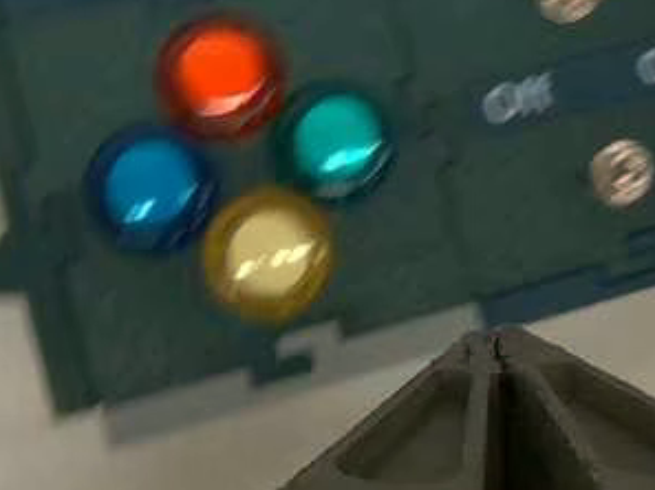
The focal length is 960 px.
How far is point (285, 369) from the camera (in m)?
0.243
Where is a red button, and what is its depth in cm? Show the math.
Position in the image: (217, 76)
Edges: (159, 76), (281, 76)
Apparent size = 281 - 159 = 122 px
True size: about 3.0 cm
Distance = focal length * true size / apparent size = 960 * 3.0 / 122 = 23.6 cm
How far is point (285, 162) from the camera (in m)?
0.243
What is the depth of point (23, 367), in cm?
31.1
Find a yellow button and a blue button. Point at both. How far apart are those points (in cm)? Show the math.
Yellow button: pixel (267, 235), depth: about 23.8 cm
Blue button: pixel (151, 175), depth: about 23.2 cm
Offset across the image: about 3.1 cm
Depth offset = 23.8 - 23.2 = 0.6 cm
Distance = sqrt(offset across the image^2 + depth offset^2) = sqrt(3.1^2 + 0.6^2) = 3.2 cm
